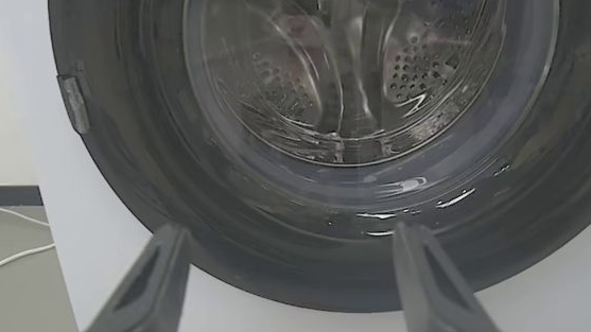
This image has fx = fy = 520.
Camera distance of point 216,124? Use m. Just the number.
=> 0.490
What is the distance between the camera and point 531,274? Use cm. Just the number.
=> 53.3
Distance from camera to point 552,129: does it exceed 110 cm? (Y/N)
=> N
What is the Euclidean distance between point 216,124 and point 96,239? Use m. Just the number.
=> 0.172
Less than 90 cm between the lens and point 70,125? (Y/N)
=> Y
